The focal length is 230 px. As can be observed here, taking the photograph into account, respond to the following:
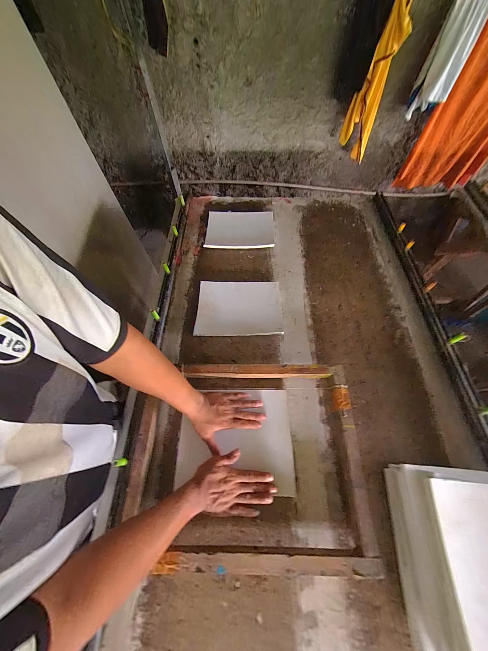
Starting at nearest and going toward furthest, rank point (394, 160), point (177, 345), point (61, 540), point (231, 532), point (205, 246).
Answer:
point (61, 540), point (231, 532), point (177, 345), point (205, 246), point (394, 160)

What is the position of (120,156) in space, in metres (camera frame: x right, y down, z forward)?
(-0.801, -1.096, 1.461)

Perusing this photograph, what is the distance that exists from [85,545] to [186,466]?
22.1 cm

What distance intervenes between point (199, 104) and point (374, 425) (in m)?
1.603

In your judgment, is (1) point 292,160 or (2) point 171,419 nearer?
(2) point 171,419

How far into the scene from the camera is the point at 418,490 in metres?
0.446

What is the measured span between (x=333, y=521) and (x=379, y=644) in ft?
0.576

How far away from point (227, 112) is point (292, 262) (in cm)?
99.9

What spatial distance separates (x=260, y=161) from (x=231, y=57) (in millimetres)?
464

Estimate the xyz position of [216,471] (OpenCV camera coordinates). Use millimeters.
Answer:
(-59, 315, 485)

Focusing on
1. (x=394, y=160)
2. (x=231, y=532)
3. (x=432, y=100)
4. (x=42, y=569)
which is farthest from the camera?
(x=394, y=160)

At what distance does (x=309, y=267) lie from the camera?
809 mm

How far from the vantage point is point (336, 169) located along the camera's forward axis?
1452 mm

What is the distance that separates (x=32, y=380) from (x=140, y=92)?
1.569m

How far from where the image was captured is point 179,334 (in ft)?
2.266

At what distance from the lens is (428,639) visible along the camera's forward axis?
1.198ft

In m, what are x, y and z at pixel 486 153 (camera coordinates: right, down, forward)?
(1.360, -0.966, 1.264)

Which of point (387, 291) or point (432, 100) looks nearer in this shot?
point (387, 291)

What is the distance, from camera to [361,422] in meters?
0.572

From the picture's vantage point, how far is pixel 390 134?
1.275 m

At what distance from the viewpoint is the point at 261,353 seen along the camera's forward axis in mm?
672

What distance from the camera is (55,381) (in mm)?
272

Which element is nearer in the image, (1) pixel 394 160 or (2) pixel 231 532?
(2) pixel 231 532
